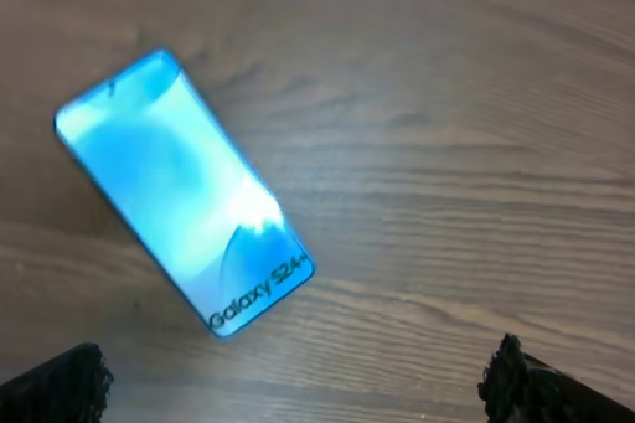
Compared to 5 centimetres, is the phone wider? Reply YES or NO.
YES.
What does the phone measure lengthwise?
15.6 centimetres.
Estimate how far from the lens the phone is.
22.0 centimetres.
